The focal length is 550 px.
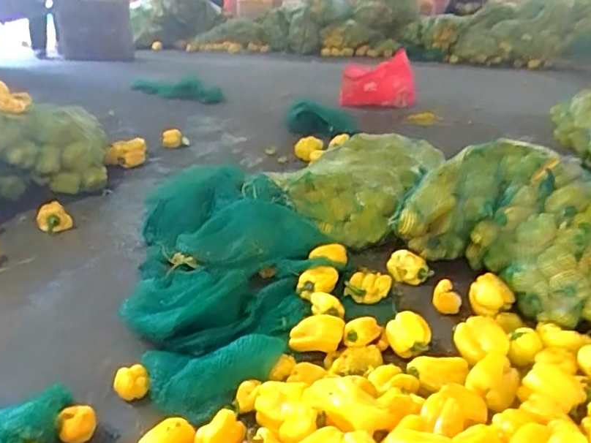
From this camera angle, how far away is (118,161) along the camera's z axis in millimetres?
2125

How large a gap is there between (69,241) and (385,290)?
0.932m

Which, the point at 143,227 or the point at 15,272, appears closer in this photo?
the point at 15,272

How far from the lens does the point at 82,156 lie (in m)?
1.920

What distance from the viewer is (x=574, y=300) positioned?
121.8cm

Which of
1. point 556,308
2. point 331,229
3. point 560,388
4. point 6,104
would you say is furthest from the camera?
point 6,104

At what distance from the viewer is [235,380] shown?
1031 millimetres

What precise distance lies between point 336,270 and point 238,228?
29.7 cm

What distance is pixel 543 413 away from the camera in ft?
3.163

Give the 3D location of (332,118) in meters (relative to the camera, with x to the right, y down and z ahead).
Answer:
(0.172, -0.476, 2.564)

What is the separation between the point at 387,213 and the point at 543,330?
577mm

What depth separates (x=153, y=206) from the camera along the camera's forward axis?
1.755 meters

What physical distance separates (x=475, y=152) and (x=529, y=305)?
44.2 centimetres

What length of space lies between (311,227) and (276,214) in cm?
11.4

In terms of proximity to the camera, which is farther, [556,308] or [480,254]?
[480,254]

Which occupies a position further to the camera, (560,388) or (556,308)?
(556,308)

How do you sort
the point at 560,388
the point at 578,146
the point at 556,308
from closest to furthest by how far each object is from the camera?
the point at 560,388 → the point at 556,308 → the point at 578,146

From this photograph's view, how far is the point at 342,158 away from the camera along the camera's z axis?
6.370 feet

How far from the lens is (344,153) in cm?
198.3

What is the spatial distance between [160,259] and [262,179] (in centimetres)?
37.1

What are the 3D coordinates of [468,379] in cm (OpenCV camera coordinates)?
(33.5, 30.5, 106.2)

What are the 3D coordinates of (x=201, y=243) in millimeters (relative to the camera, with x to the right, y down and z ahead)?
(-244, 56, 1458)

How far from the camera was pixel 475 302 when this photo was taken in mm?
1296
